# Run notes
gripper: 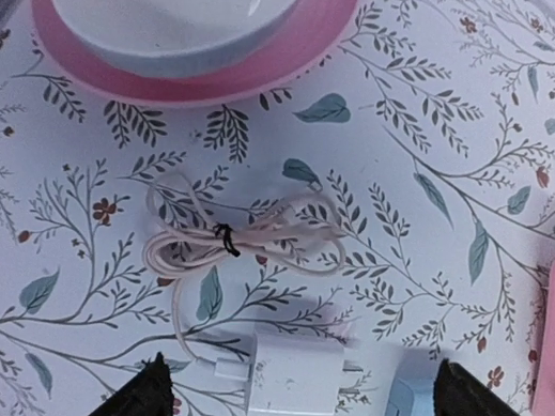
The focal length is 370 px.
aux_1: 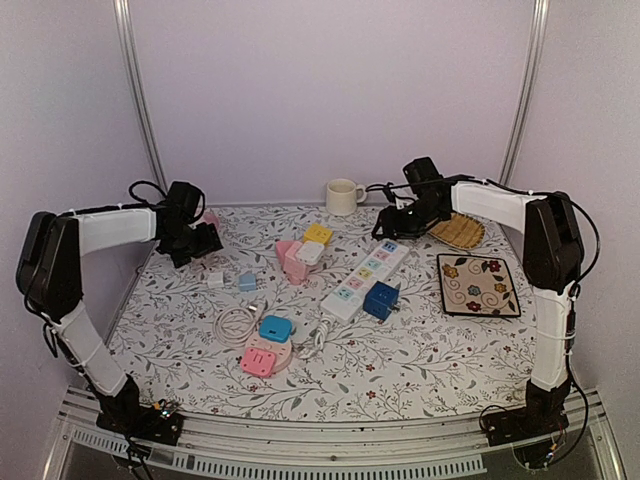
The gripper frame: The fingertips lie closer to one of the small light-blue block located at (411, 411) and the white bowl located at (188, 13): the small light-blue block.
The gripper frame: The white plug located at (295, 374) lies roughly 7 centimeters from the fingertips.
